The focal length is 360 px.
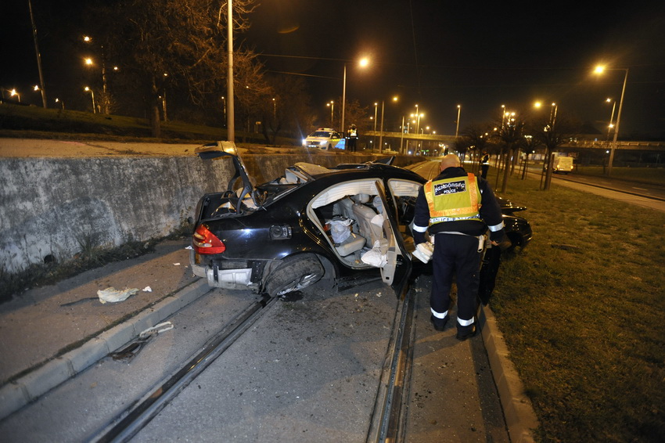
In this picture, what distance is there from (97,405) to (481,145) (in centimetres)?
2502

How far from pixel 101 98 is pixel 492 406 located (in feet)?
128

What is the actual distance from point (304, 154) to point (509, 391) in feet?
37.4

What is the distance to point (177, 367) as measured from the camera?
3.09m

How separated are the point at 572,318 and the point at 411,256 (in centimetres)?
185

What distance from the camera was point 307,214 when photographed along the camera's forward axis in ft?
13.6

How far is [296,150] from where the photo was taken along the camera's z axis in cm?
1745

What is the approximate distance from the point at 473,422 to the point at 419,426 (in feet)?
1.35

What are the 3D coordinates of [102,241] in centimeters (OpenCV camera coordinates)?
(-335, 29, 521)

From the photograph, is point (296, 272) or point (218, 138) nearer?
point (296, 272)

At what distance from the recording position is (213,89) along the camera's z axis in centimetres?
1559

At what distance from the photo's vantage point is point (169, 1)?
1233 centimetres

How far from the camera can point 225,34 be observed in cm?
1484

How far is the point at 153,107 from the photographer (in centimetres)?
1712

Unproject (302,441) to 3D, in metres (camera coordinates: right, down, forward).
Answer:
(-0.20, 1.46, 2.38)

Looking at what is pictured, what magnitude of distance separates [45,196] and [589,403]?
612 centimetres

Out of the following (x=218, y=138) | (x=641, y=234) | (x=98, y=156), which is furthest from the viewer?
(x=218, y=138)

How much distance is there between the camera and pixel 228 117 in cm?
1181

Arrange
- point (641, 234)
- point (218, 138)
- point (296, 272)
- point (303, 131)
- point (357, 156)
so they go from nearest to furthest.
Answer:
point (296, 272) → point (641, 234) → point (357, 156) → point (218, 138) → point (303, 131)

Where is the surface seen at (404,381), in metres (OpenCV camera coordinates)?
(0.61, 1.37, 3.06)

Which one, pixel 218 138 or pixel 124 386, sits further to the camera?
pixel 218 138

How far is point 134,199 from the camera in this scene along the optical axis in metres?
5.77

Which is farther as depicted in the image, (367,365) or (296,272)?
(296,272)
